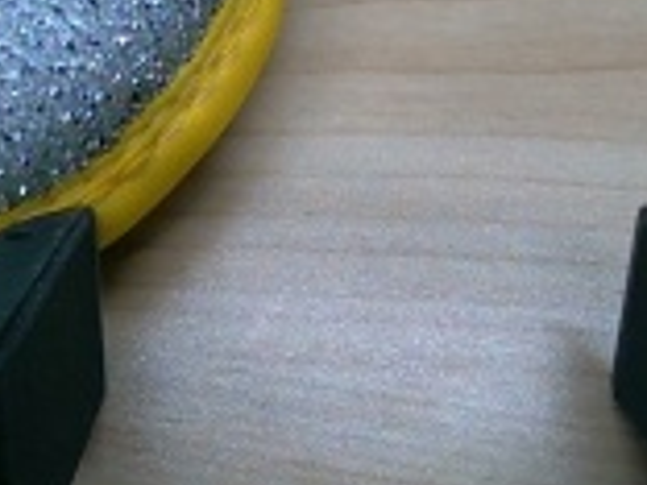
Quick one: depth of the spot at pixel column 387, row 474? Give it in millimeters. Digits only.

104

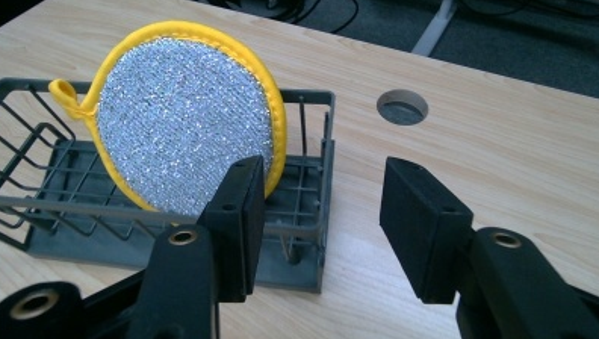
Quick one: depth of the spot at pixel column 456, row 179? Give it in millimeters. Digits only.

276

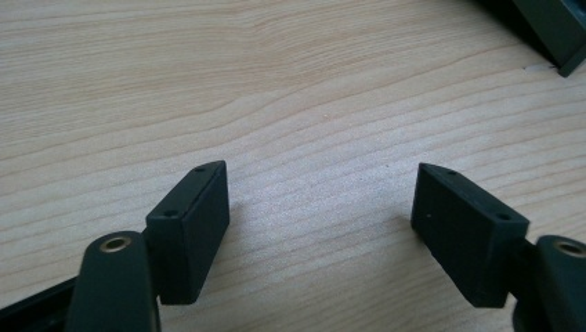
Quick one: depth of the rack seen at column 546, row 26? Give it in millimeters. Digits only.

145

